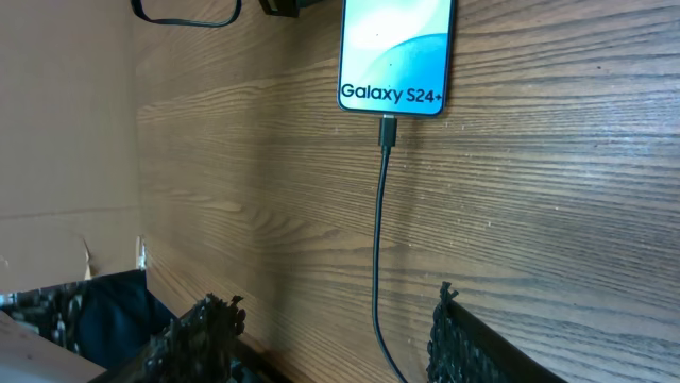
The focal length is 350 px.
The distance separating the phone from the fingertips is 21 centimeters.
